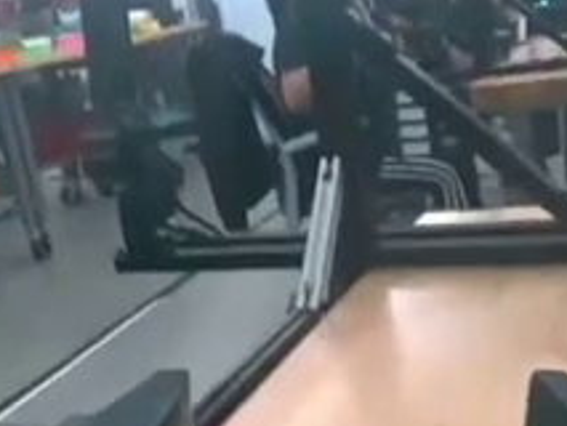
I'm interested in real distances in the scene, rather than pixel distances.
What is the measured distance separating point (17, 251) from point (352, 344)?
12.496 ft

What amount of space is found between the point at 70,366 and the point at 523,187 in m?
2.141

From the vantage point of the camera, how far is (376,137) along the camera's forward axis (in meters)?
0.801

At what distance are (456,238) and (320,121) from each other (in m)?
0.171

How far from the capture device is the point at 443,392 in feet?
1.813

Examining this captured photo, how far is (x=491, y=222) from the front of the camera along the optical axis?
2.695 feet

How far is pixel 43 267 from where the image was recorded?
3.818 metres

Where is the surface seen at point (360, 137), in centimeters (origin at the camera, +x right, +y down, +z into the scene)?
(7.0, -6.8, 79.2)

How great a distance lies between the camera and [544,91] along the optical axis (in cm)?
188.2

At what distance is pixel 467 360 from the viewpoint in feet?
1.943

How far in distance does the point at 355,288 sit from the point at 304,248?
81 mm

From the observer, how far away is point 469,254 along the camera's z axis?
2.601ft

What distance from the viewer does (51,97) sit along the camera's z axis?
3963 mm

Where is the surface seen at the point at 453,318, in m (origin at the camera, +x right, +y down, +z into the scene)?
(0.133, 0.083, 0.673)

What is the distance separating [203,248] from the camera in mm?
910

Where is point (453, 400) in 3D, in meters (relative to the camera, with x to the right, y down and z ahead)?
(0.107, 0.119, 0.537)
